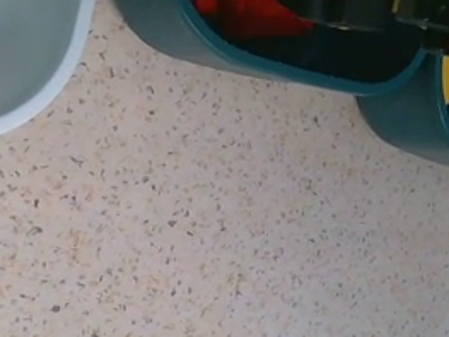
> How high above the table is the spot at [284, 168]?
Approx. 0.0 centimeters
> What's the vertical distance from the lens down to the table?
Approx. 27.1 centimeters
